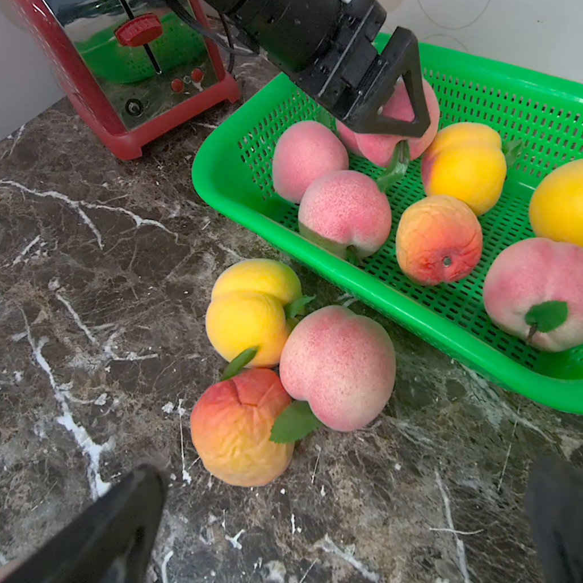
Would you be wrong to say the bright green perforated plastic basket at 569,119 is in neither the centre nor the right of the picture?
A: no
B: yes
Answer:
B
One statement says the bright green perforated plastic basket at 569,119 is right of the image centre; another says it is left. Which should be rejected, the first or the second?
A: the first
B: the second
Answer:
B
